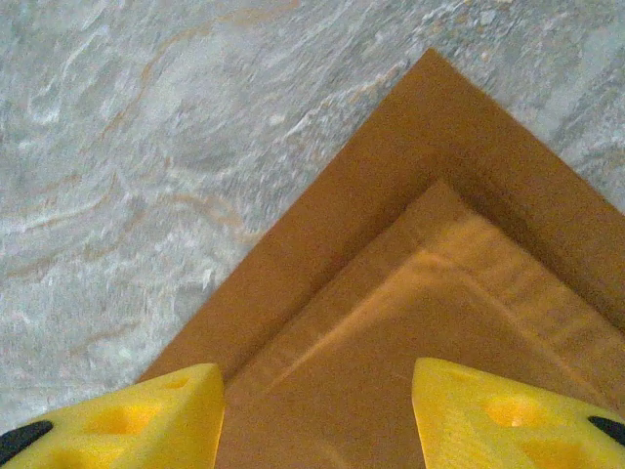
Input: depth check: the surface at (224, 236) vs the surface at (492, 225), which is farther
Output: The surface at (224, 236) is further away.
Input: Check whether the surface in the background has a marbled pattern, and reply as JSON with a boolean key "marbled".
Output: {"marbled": true}
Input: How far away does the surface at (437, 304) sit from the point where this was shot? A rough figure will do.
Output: Roughly 15 centimeters.
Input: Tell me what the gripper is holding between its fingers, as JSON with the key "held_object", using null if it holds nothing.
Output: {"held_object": null}
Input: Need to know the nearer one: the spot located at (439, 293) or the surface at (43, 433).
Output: That's the surface at (43, 433).
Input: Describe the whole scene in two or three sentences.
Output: A flat brown item with layered, folded-looking edges lies on a grey, marble-patterned surface, with one corner pointing toward the top of the view. Two yellow gripper fingers reach in from the bottom left and bottom right, with a gap between them.
